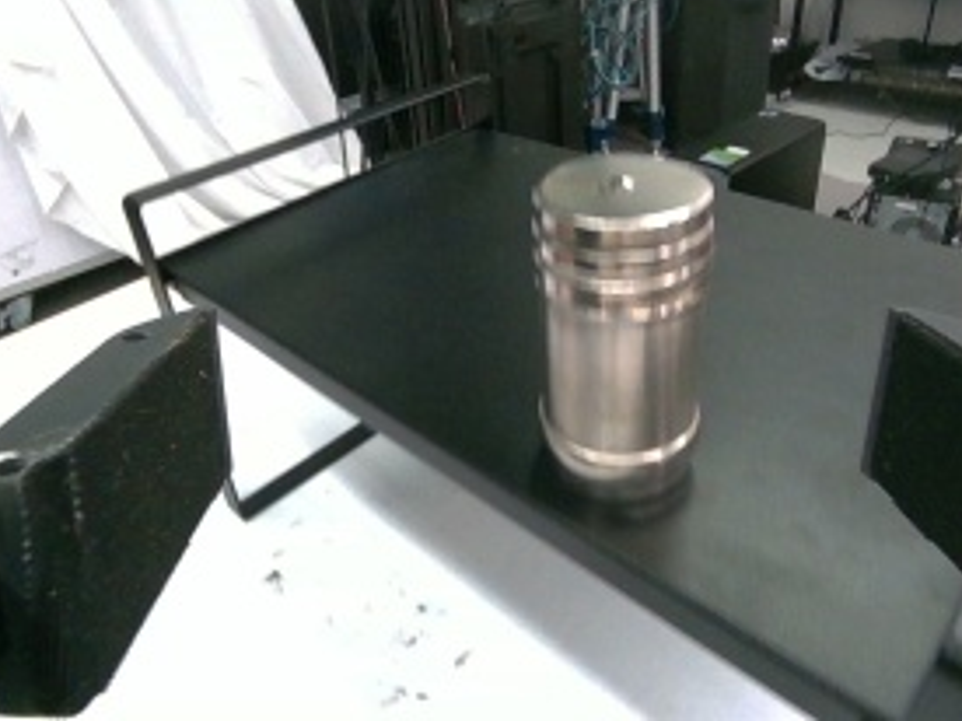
length (the cylinder seen at <620, 330>) (inches) = 3.5
the cylinder seen at <620, 330> physical width (inches) = 1.4
